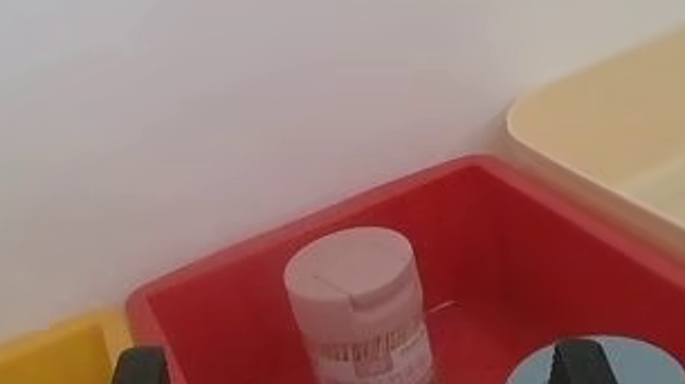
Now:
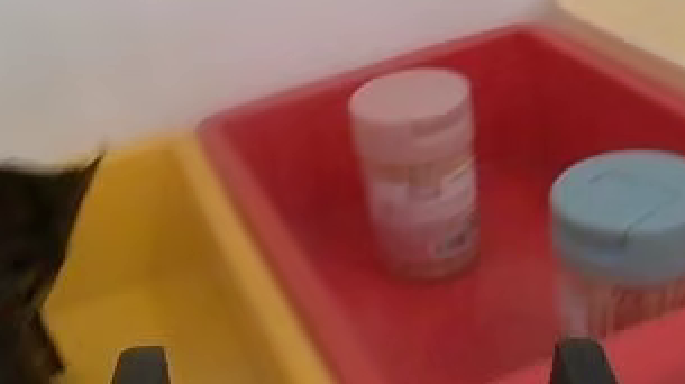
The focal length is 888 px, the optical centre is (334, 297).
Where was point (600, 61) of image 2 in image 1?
[557, 200]
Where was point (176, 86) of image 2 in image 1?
[100, 261]
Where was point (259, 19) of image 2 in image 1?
[186, 181]
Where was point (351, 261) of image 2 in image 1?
out of view
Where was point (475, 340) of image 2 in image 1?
out of view
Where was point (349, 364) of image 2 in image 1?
out of view
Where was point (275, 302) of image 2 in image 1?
out of view
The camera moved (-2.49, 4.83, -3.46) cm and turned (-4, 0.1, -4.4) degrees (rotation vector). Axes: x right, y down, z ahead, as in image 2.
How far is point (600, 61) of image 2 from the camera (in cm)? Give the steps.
Same point in image 1: (557, 200)
Lens distortion: small
Without the rotation = (557, 200) rotated by (4, -0.1, 4.4) degrees = (567, 154)
Shift in y = 154 - 61 = 93 px
Pixels from centre = 154 - 297 = -143 px
Depth = (focal length * move down - pixels from centre * move ahead) / shift = (888 * 4.83 - (-143) * (-3.46)) / 93 = (4289.04 - 494.78) / 93 = 3794.26 / 93 = 40.8 cm
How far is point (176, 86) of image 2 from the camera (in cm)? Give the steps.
Same point in image 1: (100, 261)
Lens distortion: small
Without the rotation = (100, 261) rotated by (4, -0.1, 4.4) degrees = (103, 181)
Shift in y = 181 - 86 = 95 px
Pixels from centre = 181 - 297 = -116 px
Depth = (focal length * move down - pixels from centre * move ahead) / shift = (888 * 4.83 - (-116) * (-3.46)) / 95 = (4289.04 - 401.36) / 95 = 3887.68 / 95 = 40.9 cm
